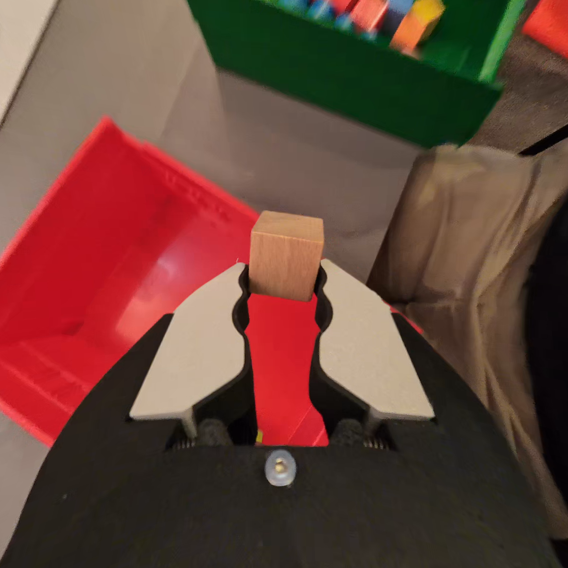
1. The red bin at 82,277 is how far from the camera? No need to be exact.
25 centimetres
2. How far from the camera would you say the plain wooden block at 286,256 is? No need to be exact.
11 centimetres
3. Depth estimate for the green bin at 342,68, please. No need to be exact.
24 centimetres
